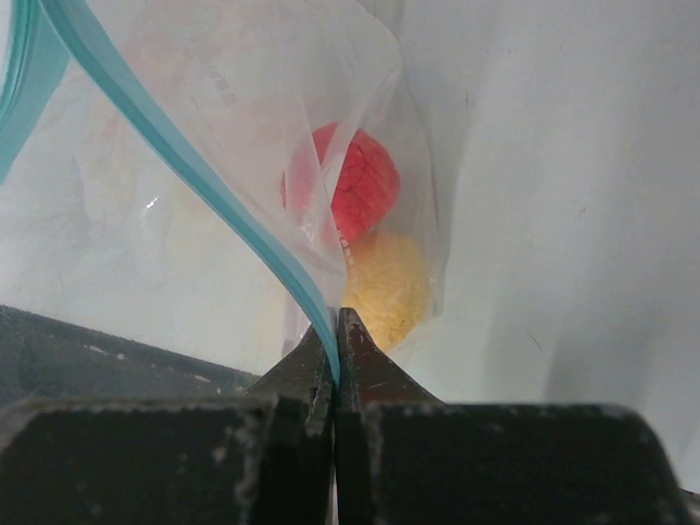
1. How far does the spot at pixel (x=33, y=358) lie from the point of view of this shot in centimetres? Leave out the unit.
43
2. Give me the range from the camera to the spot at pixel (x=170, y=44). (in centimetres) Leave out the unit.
35
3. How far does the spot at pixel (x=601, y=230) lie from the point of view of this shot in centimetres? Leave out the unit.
31
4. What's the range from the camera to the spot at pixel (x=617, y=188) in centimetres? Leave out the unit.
30
